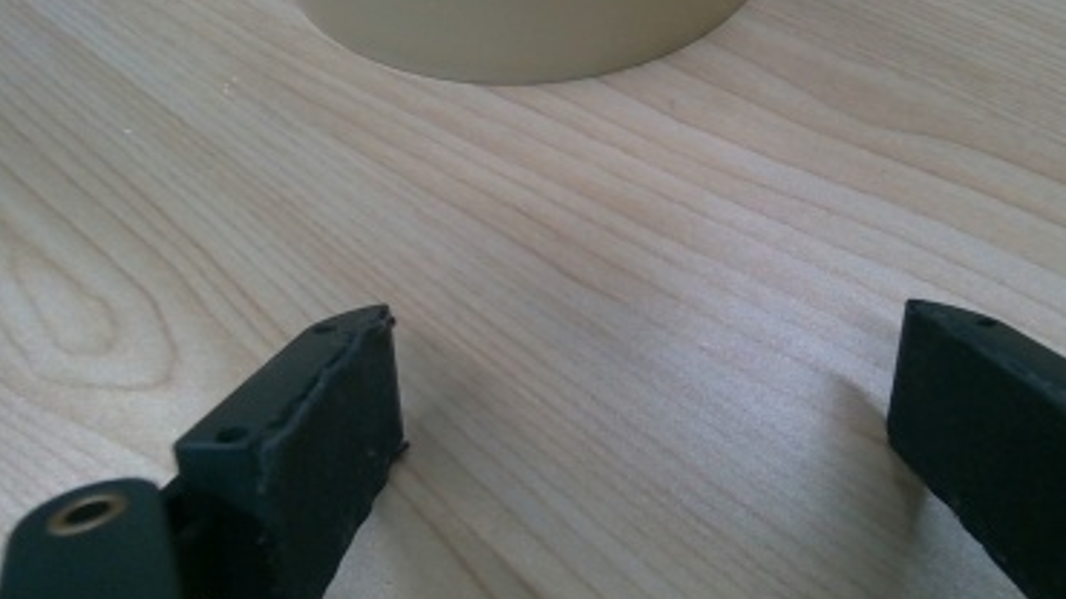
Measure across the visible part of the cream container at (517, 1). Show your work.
Real size ≈ 9.8 cm
Edges: (306, 15), (730, 15)
Size in the image = 730 − 306 = 424 px
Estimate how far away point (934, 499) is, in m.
0.096
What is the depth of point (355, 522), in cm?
7.6
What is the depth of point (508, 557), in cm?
9.2
